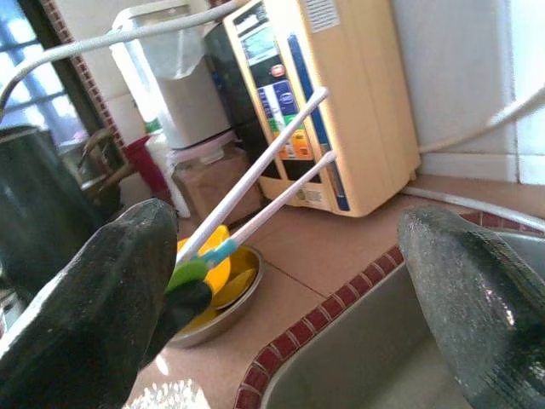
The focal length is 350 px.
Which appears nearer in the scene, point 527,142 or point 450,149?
point 527,142

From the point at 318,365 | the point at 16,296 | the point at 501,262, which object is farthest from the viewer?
the point at 16,296

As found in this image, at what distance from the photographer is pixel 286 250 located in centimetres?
45.2

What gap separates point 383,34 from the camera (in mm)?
405

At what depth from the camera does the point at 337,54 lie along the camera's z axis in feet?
1.193

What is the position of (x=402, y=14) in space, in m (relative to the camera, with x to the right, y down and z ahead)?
(0.165, -0.234, 0.427)

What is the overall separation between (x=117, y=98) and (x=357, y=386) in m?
0.876

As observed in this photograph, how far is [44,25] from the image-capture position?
836 millimetres

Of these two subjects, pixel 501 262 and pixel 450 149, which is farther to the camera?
pixel 450 149

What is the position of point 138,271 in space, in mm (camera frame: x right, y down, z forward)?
(-28, 15, 70)

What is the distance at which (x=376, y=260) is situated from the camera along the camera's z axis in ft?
1.211

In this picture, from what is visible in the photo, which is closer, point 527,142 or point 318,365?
point 318,365

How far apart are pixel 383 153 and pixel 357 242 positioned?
11.4cm

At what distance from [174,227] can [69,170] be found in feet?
1.693

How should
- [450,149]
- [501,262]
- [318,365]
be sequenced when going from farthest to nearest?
[450,149] > [318,365] > [501,262]

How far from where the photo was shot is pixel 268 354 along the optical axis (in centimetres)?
30.5

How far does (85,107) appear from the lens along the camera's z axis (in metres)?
0.893

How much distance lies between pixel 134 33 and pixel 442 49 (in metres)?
0.403

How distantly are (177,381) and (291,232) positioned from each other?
9.68 inches

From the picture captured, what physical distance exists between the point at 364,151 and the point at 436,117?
0.131 metres

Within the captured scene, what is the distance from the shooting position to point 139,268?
7.0cm

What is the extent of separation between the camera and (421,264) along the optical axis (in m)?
0.086

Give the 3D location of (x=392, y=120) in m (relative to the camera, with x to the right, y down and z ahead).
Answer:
(0.150, -0.098, 0.424)
